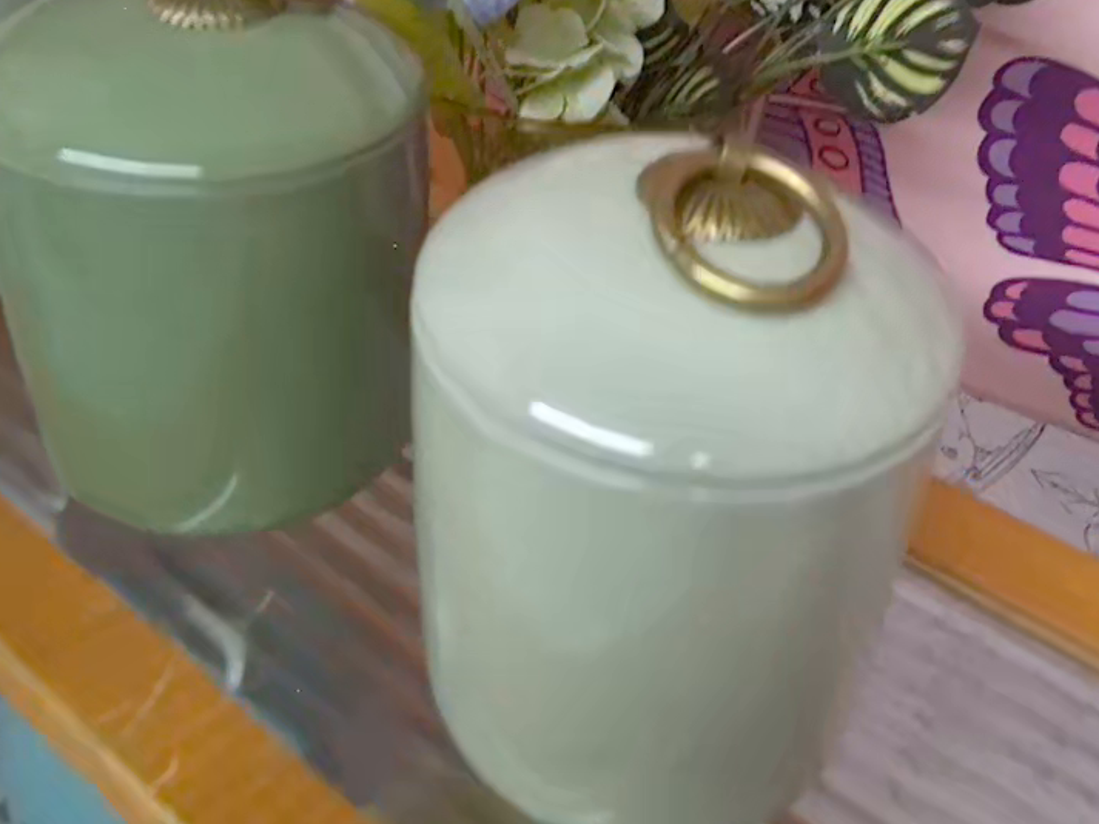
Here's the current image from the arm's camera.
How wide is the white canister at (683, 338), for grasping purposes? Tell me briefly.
The white canister at (683, 338) is approximately 6.5 cm in width.

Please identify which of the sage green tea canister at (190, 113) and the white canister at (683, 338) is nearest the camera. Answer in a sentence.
In the comparison between the sage green tea canister at (190, 113) and the white canister at (683, 338), the closer to the camera is the white canister.

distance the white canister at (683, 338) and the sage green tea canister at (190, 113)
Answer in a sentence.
Measured point to point, the white canister at (683, 338) and the sage green tea canister at (190, 113) are 9.0 cm apart.

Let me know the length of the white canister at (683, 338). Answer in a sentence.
Judging from the image, the white canister at (683, 338) is about 9.8 cm long.

